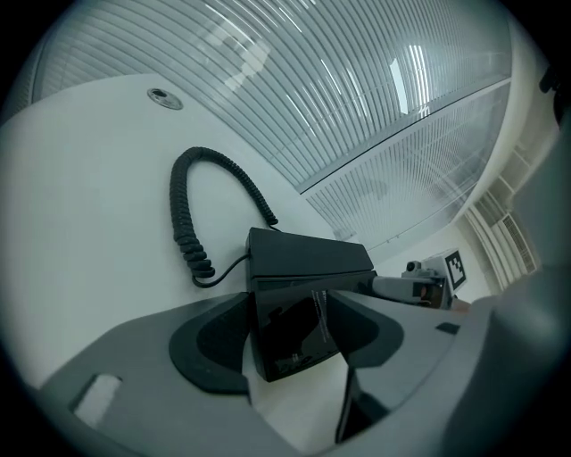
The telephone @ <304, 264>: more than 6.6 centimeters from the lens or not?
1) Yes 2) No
1
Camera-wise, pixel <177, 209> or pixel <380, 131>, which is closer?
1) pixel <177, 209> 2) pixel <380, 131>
1
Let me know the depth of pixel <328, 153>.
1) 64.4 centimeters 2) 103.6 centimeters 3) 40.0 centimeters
3
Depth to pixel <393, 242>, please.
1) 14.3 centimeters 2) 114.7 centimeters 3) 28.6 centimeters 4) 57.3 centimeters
2
